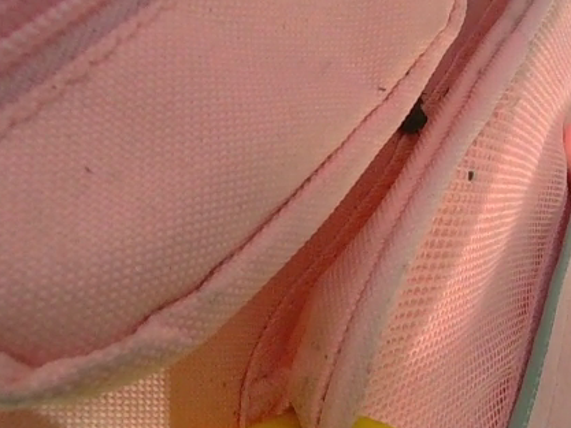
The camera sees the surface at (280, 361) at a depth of 83mm.
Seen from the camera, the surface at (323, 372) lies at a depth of 73mm.
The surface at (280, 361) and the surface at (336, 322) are 13mm apart.
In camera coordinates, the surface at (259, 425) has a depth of 82mm.
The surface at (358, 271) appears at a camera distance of 80mm.
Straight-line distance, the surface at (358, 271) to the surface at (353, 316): 7mm.
